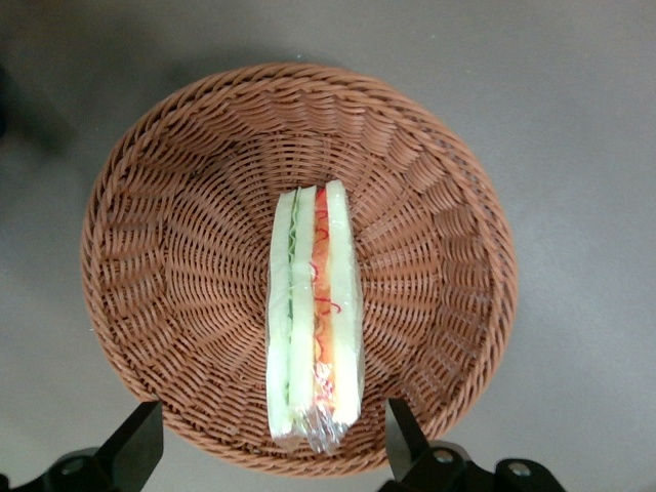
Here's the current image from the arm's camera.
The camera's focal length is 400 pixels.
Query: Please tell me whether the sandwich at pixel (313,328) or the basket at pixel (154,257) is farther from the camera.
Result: the basket
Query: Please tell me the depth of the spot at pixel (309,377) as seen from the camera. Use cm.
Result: 20.4 centimetres
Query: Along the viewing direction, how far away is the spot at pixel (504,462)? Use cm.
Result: 10.3 centimetres
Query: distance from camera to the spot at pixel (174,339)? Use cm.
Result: 32.3 centimetres
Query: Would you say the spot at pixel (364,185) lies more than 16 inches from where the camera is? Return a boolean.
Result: false
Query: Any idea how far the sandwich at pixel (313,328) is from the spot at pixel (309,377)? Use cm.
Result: 2.6 centimetres
